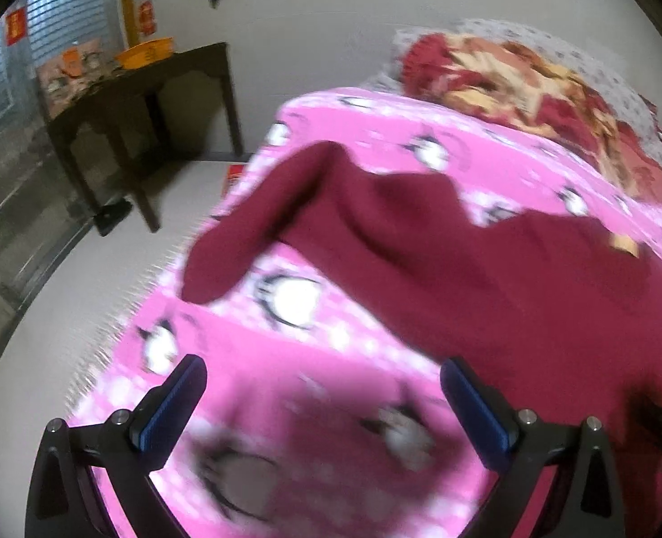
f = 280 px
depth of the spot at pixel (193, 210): 1.313 m
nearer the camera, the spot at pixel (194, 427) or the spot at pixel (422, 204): The spot at pixel (194, 427)
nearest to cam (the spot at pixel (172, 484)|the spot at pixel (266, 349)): The spot at pixel (172, 484)
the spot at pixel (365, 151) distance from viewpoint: 0.288 m
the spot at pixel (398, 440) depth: 0.143 m
